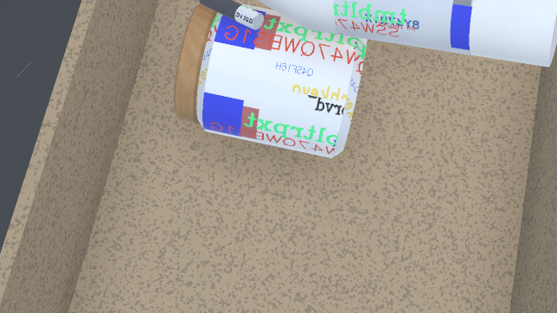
1. Checking: how far is pixel (439, 137) from the jar at (268, 81)?
14.6 cm.
2. camera to the jar at (268, 81) distance pls
40.8 cm.
3. Please determine how far apart the battery at (232, 9) and pixel (150, 259) are.
17.7 cm.
4. the depth at the battery at (232, 9)?
40.8 cm.
